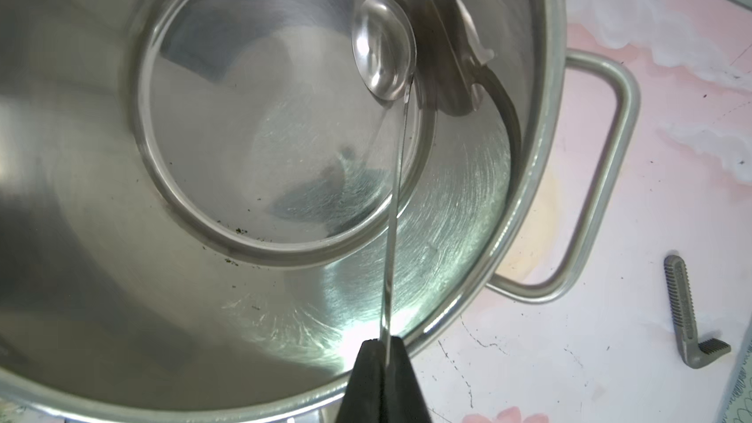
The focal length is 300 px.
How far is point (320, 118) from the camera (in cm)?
26.9
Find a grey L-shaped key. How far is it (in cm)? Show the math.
Pixel: (684, 306)
Opposite edges: (665, 277), (711, 362)
Size in pixels = sqrt((711 - 665)**2 + (362 - 277)**2) = 97 px
Real size ~ 10.3 cm
Distance = focal length * real size / size in pixels = 300 * 10.3 / 97 = 31.9 cm
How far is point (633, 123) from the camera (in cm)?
11.3
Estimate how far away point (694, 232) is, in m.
0.325
